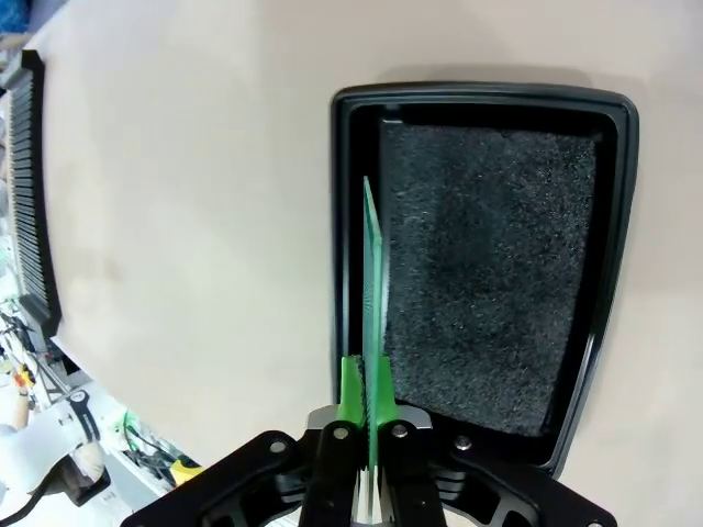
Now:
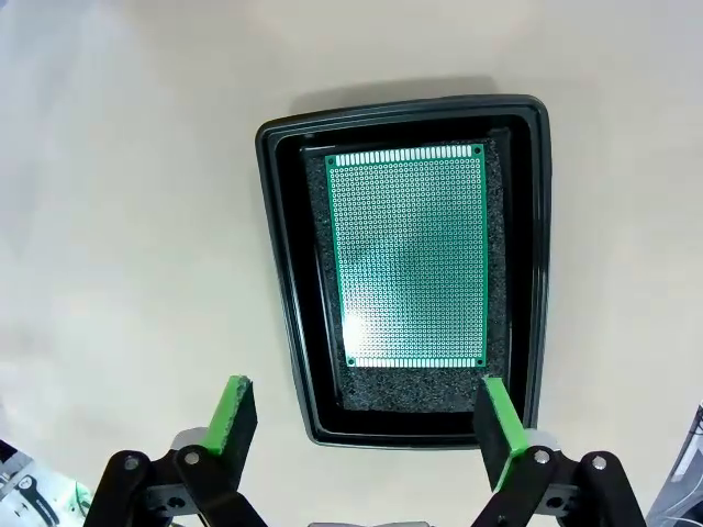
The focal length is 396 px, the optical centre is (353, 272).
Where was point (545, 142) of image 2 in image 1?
[634, 149]
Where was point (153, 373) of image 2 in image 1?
[210, 318]
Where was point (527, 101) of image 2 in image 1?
[618, 100]
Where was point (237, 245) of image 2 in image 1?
[307, 208]
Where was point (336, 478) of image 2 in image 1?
hidden
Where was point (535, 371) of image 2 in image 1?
[578, 406]
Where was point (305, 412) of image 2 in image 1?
[337, 388]
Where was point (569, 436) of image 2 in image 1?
[601, 485]
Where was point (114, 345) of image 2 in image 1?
[180, 284]
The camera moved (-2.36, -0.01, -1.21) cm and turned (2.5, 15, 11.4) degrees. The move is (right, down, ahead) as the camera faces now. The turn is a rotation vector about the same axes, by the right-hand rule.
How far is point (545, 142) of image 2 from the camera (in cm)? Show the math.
Same point in image 1: (634, 149)
Lens distortion: too large to triangulate
Depth by eye ≈ 15.6 cm
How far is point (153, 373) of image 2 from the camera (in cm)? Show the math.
Same point in image 1: (210, 318)
Lens distortion: too large to triangulate
Depth by eye ≈ 28.6 cm
